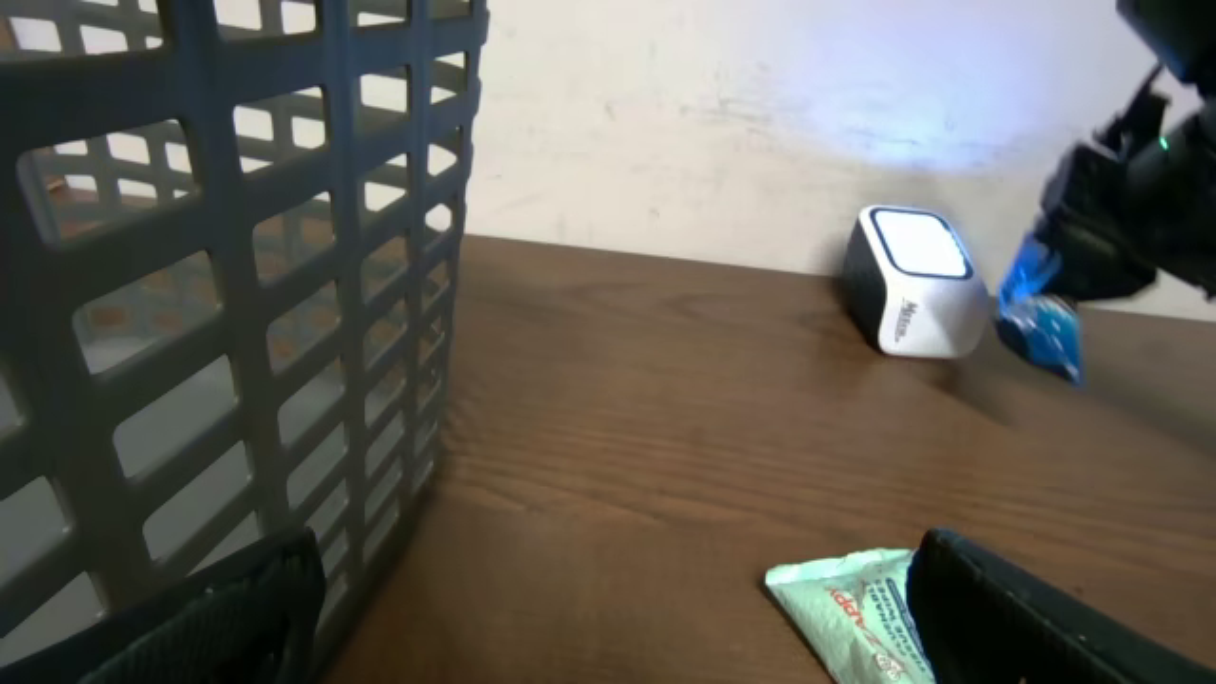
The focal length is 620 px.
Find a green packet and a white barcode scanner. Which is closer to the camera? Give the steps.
Green packet: pixel (842, 595), depth ≈ 27.0 cm
White barcode scanner: pixel (914, 285), depth ≈ 46.7 cm
Compare the depths: 27.0 < 46.7
Closer to the camera: green packet
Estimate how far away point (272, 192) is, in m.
0.124
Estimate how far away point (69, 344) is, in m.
0.091
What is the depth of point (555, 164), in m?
0.586
